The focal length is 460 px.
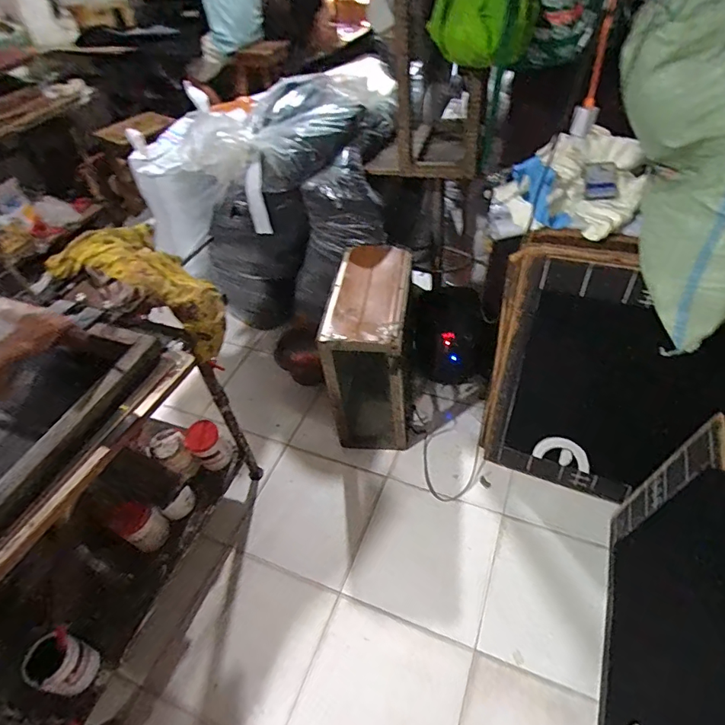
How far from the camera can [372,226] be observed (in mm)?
1588

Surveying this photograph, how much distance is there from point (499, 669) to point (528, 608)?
0.190m

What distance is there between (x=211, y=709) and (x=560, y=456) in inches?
48.62

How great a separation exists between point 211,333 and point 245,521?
0.757 meters

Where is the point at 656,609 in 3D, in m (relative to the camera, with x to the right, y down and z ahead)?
(0.667, 0.559, 1.047)

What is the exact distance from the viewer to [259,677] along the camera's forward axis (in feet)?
4.193

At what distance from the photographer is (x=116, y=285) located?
4.086 feet

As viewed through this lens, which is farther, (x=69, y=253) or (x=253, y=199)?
(x=253, y=199)

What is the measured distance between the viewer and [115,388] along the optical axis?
38.17 inches

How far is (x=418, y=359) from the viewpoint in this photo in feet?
6.271

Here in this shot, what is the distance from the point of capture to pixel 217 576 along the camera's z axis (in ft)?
4.864

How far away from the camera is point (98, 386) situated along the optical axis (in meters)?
0.974

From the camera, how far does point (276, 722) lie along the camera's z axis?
3.961 ft

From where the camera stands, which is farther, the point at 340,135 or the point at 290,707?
the point at 340,135

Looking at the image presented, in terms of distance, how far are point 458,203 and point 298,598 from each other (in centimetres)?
165.7

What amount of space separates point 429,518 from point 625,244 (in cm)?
99.9

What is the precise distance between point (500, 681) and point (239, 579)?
2.592 feet

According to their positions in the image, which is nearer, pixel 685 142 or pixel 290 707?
pixel 685 142

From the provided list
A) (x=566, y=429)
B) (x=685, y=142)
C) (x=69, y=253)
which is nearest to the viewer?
(x=685, y=142)

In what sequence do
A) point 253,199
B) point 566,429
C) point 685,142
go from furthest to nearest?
point 253,199 > point 566,429 > point 685,142

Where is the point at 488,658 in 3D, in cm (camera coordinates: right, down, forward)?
(33.4, 78.2, 123.4)

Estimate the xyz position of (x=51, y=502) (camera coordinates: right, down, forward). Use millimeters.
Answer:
(-561, 251, 846)

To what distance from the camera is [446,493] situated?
159.4 centimetres
